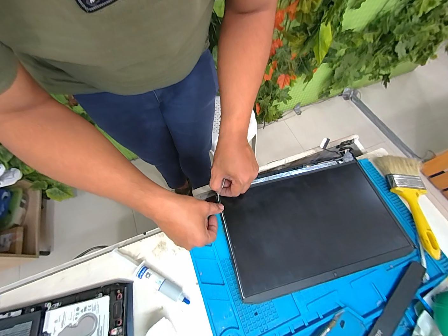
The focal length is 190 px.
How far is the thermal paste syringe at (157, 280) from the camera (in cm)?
34.5
